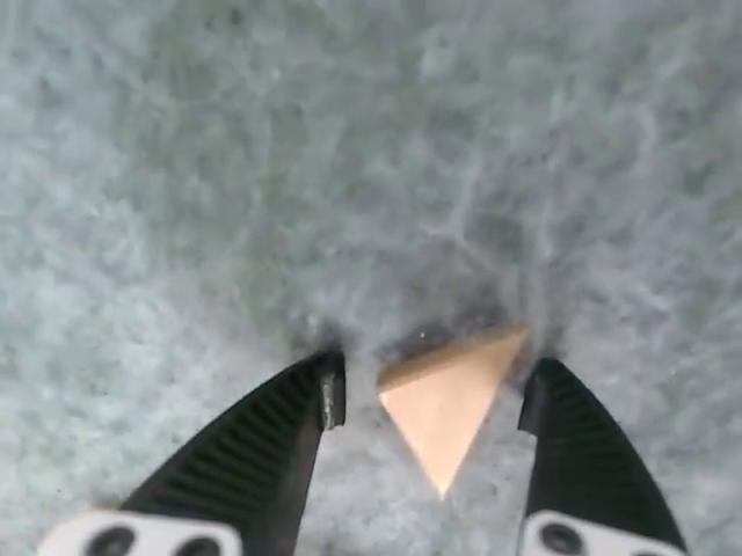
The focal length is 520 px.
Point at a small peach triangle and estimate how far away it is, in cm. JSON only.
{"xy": [446, 407], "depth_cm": 11.4}
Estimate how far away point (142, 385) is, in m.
0.127
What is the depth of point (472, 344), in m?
0.115
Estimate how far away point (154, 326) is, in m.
0.119
